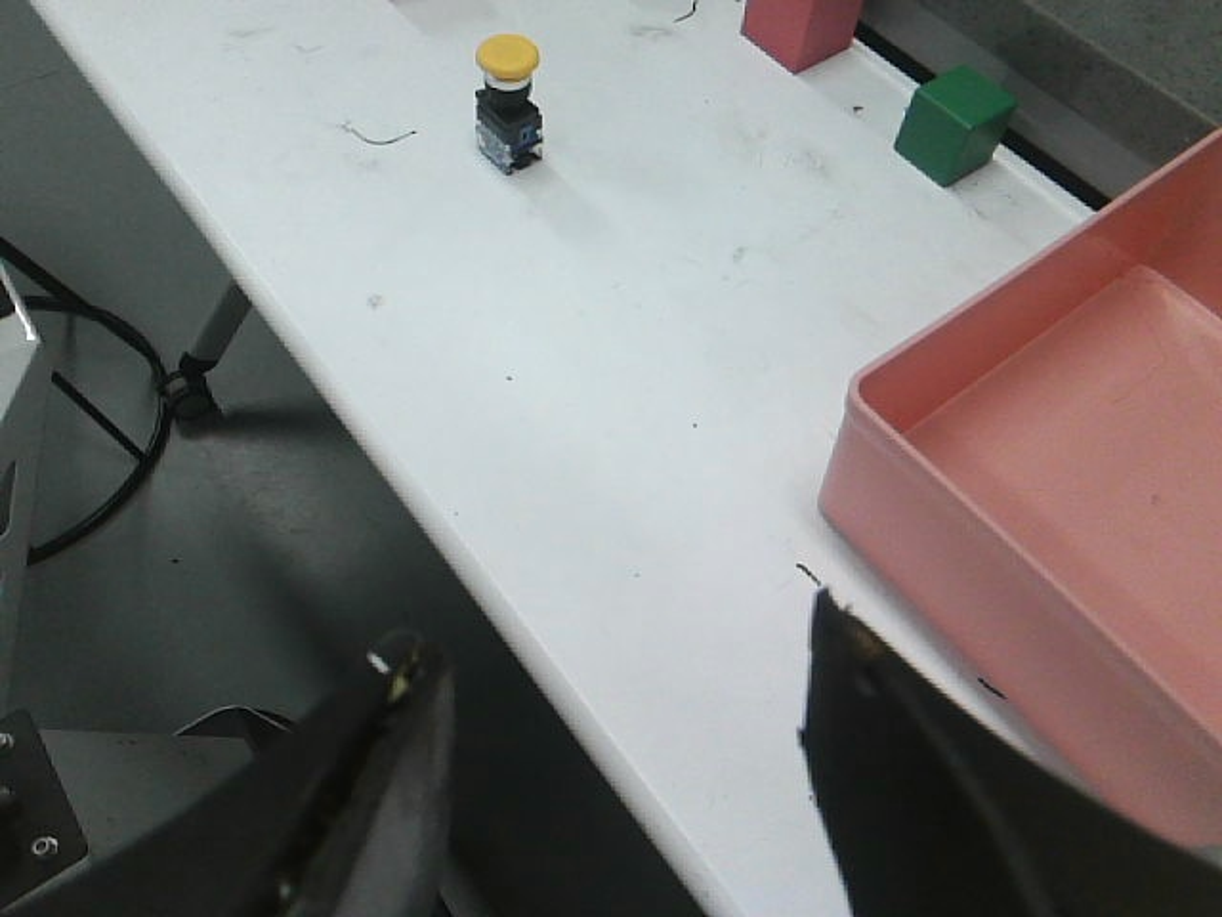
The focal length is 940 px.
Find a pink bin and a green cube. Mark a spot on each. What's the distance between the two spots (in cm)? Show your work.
Pink bin: at (1024, 476), depth ~ 50.0 cm
Green cube: at (957, 119), depth ~ 58.8 cm
Offset in the image plane ~ 21.8 cm
Depth offset = 58.8 - 50.0 = 8.8 cm
Straight-line distance = sqrt(offset in the image plane**2 + depth offset**2) = sqrt(21.8**2 + 8.8**2) = 23.5 cm
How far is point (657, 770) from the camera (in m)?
0.41
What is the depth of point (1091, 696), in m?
0.38
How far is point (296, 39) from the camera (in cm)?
66.3
